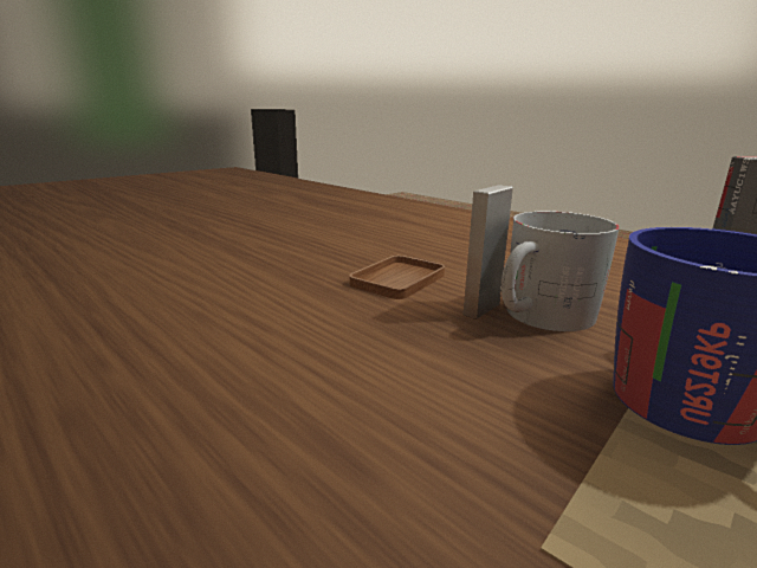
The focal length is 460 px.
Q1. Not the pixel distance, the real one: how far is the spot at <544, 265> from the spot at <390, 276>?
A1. approximately 6.8 inches

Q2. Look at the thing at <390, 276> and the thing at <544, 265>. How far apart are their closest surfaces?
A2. approximately 3.2 inches

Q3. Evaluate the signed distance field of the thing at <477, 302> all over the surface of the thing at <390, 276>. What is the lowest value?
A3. approximately 2.4 inches

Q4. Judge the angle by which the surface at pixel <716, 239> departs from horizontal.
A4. approximately 89°

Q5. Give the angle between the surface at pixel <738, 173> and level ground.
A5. approximately 90°

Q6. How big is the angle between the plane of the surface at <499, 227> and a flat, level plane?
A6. approximately 90°

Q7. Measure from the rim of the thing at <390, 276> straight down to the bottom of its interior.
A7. approximately 0.3 inches

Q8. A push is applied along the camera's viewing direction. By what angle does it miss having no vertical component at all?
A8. approximately 21°

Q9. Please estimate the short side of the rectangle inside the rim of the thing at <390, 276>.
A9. approximately 2.5 inches

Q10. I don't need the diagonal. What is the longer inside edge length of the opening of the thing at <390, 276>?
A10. approximately 3.5 inches

